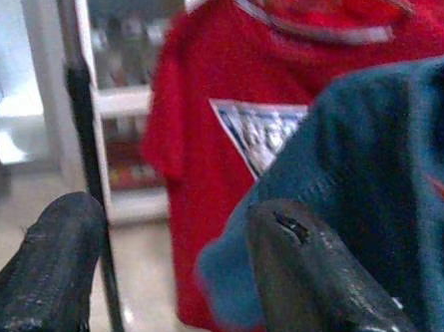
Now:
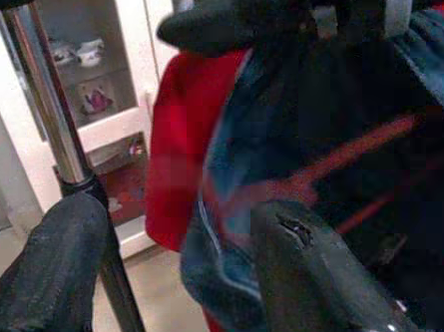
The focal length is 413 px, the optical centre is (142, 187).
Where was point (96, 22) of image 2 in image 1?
[167, 7]
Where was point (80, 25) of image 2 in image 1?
[153, 8]
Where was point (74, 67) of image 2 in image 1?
[142, 44]
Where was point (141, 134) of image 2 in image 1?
hidden
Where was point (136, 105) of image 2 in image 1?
hidden
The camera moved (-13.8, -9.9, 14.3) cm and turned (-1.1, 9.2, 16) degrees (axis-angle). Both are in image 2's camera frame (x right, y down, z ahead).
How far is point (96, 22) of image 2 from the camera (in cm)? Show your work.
In image 1: (167, 7)
Lens distortion: small
Without the rotation = (167, 7) rotated by (1.1, -9.2, -16) degrees = (48, 5)
Parallax in x = 48 - 96 = -48 px
Pixels from centre = 48 - 142 = -94 px
Depth = (focal length * move right - pixels from centre * move ahead) / parallax = (413 * (-13.8) - (-94) * 14.3) / (-48) = (-5699.4 - (-1344.2)) / (-48) = -4355.2 / (-48) = 90.7 cm
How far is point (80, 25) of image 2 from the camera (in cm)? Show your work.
In image 1: (153, 8)
Lens distortion: small
Without the rotation = (153, 8) rotated by (1.1, -9.2, -16) degrees = (34, 9)
Parallax in x = 34 - 80 = -46 px
Pixels from centre = 34 - 142 = -108 px
Depth = (focal length * move right - pixels from centre * move ahead) / parallax = (413 * (-13.8) - (-108) * 14.3) / (-46) = (-5699.4 - (-1544.4)) / (-46) = -4155 / (-46) = 90.3 cm
